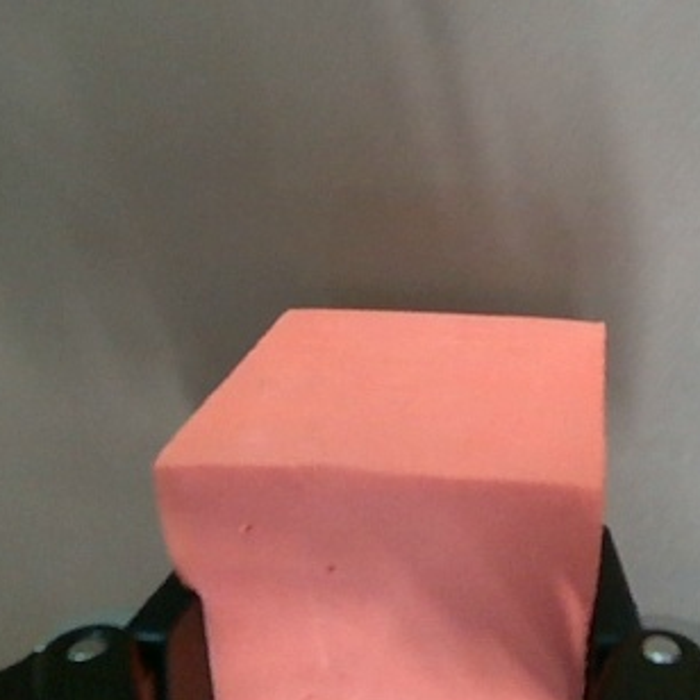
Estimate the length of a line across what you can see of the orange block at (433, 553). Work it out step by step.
Physical size ≈ 5.7 cm
Endpoints: (171, 553), (598, 553)
Size in pixels = 598 - 171 = 427 px
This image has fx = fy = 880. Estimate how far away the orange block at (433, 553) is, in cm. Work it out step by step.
Depth = focal length · physical size / size in pixels = 880 · 5.7 / 427 = 11.7 cm
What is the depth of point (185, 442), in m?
0.12
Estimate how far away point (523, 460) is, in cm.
11.2
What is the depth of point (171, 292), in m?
0.18
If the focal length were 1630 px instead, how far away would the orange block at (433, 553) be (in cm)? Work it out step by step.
Depth = focal length · physical size / size in pixels = 1630 · 5.7 / 427 = 21.8 cm
